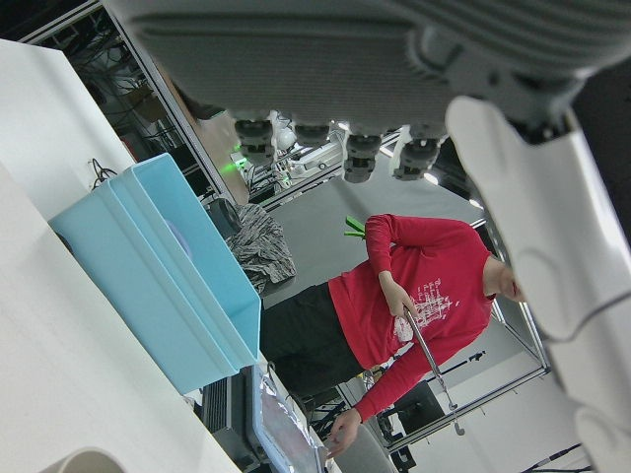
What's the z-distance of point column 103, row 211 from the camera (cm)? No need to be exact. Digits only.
57
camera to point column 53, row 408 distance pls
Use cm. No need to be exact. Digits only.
42
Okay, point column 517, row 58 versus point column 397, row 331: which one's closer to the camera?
point column 517, row 58
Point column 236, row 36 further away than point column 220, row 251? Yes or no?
No
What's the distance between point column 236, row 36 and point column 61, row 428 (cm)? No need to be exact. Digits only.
46
